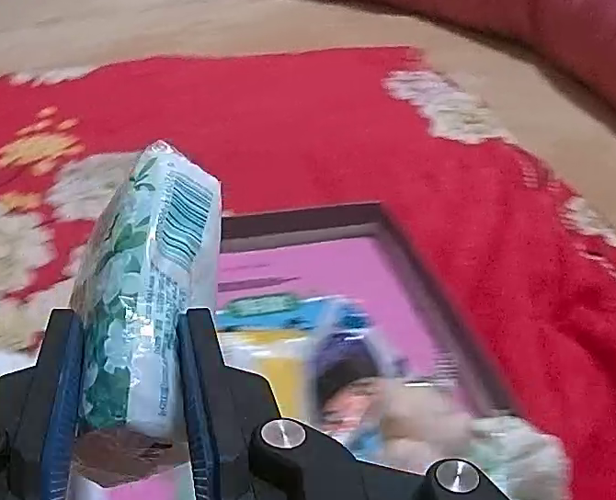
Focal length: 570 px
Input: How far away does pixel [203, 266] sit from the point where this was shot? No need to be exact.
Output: 0.13 m.
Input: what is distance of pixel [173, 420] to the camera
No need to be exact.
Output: 0.11 m.
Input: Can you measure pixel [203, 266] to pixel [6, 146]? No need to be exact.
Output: 0.53 m.
